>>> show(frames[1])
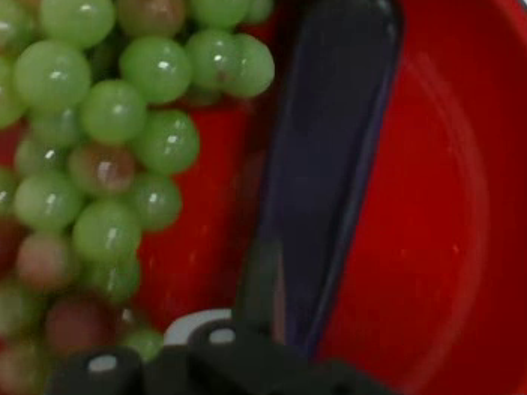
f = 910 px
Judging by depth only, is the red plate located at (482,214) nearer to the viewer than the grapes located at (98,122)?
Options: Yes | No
No
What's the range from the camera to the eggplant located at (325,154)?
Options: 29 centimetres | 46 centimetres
29 centimetres
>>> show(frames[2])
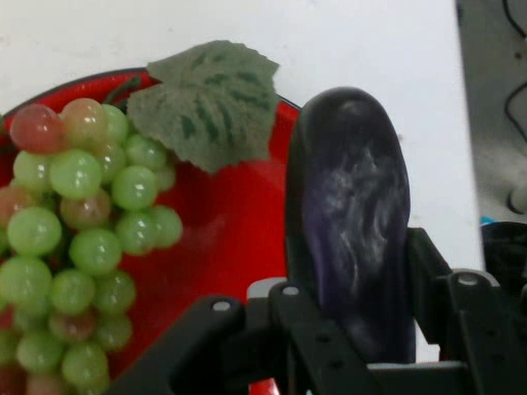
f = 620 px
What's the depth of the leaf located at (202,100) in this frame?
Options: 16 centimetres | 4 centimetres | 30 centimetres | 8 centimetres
30 centimetres
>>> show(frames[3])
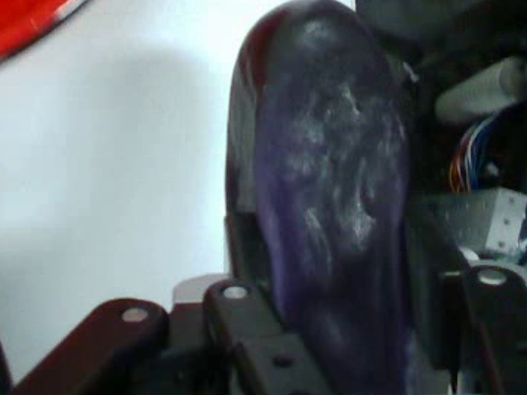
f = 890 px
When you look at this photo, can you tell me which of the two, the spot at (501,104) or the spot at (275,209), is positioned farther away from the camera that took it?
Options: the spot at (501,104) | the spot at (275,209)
the spot at (501,104)
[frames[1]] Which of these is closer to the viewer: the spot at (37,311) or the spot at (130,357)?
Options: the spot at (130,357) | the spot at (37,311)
the spot at (130,357)
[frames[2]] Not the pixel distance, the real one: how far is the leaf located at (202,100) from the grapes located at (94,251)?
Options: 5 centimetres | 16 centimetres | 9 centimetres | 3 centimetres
9 centimetres
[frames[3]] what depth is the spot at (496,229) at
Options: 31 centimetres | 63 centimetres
63 centimetres
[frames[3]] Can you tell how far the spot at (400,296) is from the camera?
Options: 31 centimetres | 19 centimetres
19 centimetres
